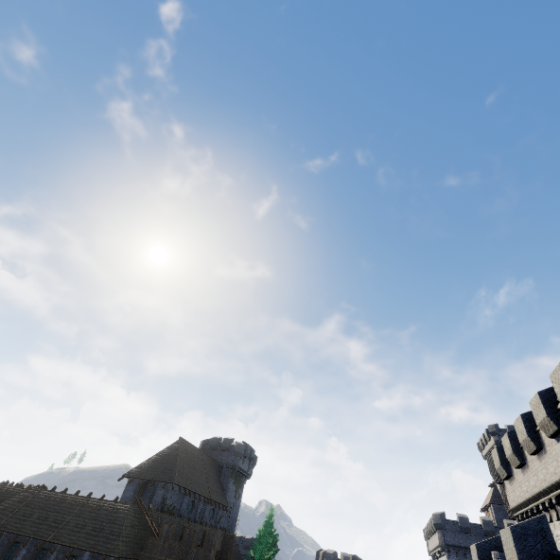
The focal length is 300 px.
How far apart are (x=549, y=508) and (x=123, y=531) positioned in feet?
95.6

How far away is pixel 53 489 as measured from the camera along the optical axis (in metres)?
28.9

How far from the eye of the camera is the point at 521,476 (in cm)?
1819

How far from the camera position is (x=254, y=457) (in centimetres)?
5228

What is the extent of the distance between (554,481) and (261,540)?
128 feet

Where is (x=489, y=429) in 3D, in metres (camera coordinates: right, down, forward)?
(38.16, 27.41, 53.31)

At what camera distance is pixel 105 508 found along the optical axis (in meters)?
25.7

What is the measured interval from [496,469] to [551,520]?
551cm

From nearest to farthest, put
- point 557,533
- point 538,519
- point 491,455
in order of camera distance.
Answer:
point 538,519 < point 557,533 < point 491,455

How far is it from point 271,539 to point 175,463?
18.2m

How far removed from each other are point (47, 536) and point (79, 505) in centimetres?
272

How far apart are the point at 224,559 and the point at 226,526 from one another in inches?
921

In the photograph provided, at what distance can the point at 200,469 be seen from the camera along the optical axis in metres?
40.4

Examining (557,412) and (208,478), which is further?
(208,478)

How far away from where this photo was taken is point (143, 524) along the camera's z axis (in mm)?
26049

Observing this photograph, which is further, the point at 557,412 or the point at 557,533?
the point at 557,533

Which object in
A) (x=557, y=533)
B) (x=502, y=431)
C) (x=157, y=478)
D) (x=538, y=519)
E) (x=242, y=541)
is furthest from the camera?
(x=242, y=541)

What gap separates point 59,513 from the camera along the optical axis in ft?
85.2

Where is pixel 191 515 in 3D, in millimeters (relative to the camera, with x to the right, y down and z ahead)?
(-10594, 28406, 35823)

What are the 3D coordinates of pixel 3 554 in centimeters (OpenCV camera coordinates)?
(-2218, 2215, 2416)

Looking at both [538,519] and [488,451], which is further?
[488,451]

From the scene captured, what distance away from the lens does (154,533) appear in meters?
24.8

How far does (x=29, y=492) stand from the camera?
2876 centimetres
